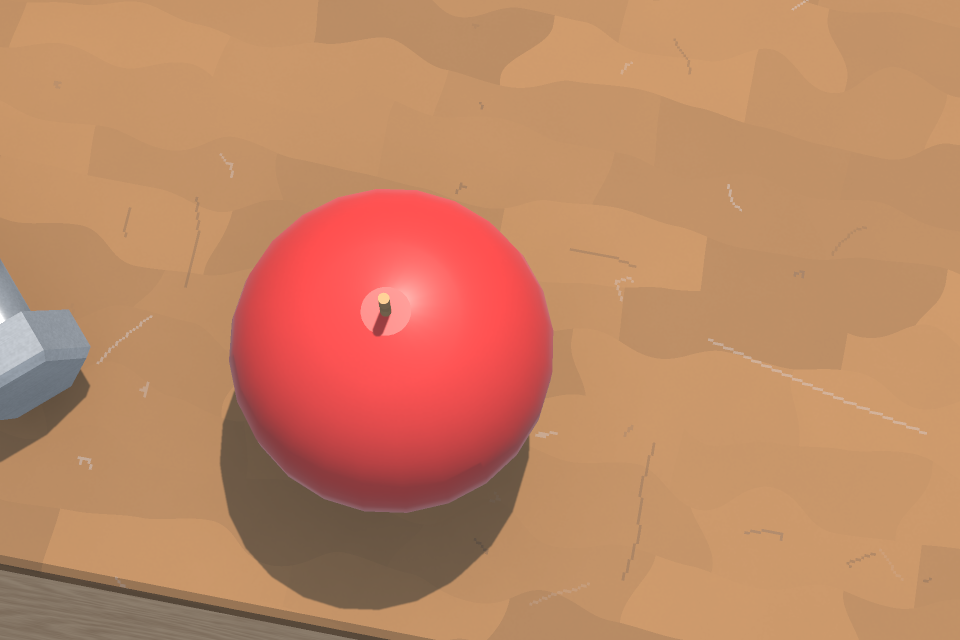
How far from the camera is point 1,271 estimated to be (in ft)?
1.365

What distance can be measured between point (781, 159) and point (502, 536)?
127 millimetres

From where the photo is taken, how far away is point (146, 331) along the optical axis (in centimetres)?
43.3

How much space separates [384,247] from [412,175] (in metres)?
0.081

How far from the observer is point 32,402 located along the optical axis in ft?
1.380

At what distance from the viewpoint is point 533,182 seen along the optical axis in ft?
1.458

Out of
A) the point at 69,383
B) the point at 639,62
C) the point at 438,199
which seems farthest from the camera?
the point at 639,62

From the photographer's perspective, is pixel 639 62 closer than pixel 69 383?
No

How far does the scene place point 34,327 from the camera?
40.2 cm

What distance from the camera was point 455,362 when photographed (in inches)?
14.26

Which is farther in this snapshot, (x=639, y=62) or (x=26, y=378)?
(x=639, y=62)

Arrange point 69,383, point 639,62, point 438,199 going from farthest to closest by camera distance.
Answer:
point 639,62
point 69,383
point 438,199

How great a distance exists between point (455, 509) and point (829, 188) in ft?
0.435

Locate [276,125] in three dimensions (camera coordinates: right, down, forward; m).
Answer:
(-0.055, -0.053, 0.448)

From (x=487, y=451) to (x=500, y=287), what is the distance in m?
0.037

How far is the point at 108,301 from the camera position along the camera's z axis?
0.435 meters

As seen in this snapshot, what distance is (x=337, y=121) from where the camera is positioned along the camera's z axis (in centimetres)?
44.9

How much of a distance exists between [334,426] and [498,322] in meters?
0.043

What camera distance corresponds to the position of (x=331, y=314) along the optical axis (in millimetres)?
362

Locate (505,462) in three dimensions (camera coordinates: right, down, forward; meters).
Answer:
(0.006, 0.033, 0.389)

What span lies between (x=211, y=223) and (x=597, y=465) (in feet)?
0.395

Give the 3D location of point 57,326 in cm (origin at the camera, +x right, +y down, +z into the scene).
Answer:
(-10.4, 0.2, 40.9)
